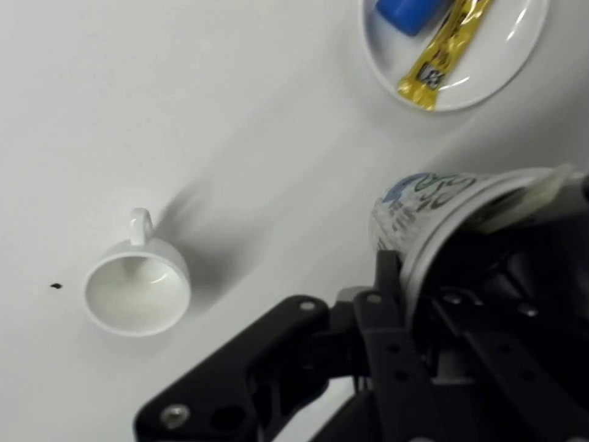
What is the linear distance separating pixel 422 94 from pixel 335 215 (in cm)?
10.4

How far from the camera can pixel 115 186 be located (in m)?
0.299

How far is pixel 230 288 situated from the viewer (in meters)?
0.347

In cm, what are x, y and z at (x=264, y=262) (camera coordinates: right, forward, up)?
(-2.3, 34.0, -3.1)

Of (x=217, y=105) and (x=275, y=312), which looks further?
(x=217, y=105)

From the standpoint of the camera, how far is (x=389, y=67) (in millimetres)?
279

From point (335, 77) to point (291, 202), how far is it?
0.090m

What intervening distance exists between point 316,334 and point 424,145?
0.232 meters

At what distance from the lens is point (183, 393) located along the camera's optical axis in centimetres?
9.0

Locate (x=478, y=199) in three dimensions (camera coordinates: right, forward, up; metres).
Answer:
(0.061, 0.147, 0.007)

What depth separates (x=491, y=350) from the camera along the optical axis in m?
0.093

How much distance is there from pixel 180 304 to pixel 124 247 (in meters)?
0.050

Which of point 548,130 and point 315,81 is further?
point 548,130

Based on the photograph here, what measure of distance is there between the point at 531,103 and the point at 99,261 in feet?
1.001

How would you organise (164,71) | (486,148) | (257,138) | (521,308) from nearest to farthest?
1. (521,308)
2. (164,71)
3. (257,138)
4. (486,148)

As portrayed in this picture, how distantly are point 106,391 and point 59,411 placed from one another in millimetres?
42

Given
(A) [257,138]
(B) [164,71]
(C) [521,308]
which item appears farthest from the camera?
(A) [257,138]

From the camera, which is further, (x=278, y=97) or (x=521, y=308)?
(x=278, y=97)

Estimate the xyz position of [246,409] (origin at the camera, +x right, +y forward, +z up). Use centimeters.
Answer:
(-0.9, 8.6, -3.6)

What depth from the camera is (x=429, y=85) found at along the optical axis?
0.918 ft

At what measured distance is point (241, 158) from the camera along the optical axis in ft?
0.991

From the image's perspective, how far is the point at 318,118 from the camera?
0.297 m

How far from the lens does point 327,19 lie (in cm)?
27.1
